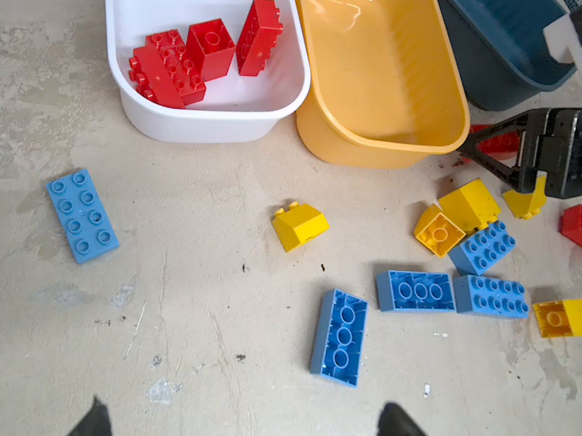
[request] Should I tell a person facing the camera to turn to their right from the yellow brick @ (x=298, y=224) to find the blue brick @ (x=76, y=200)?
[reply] yes
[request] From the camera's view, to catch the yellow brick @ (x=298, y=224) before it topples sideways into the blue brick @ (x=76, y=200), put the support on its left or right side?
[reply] left
